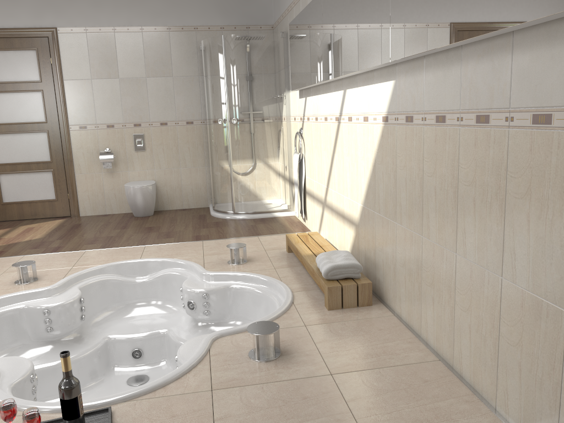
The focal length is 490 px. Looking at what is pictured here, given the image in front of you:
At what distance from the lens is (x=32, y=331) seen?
317 cm

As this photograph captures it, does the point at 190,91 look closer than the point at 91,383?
No

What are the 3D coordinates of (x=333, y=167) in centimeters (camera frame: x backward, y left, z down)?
(-366, -39, -33)

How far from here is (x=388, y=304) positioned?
275 centimetres

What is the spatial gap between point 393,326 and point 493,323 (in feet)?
2.58

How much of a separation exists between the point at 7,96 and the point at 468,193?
5.37m

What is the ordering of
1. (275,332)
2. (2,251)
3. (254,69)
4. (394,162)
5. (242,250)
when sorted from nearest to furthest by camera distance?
1. (275,332)
2. (394,162)
3. (242,250)
4. (2,251)
5. (254,69)

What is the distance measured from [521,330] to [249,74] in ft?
13.2

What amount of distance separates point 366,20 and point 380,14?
0.66ft

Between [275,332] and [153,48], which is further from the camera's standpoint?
[153,48]

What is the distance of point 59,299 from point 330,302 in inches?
71.3

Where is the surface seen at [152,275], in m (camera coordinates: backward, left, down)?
(-3.82, 1.01, 0.50)

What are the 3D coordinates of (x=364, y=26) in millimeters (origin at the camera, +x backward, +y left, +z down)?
(-2560, -434, -968)

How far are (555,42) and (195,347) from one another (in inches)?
78.4

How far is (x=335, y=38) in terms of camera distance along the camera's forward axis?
3.08m

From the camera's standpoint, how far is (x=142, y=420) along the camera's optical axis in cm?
180

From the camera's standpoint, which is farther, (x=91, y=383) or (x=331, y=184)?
(x=331, y=184)

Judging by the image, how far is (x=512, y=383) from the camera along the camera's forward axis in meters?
1.66

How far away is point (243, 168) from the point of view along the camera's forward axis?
5183mm

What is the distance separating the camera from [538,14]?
1286mm

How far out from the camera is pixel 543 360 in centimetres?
149

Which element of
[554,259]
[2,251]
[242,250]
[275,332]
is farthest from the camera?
[2,251]

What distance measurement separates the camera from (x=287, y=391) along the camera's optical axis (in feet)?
6.39
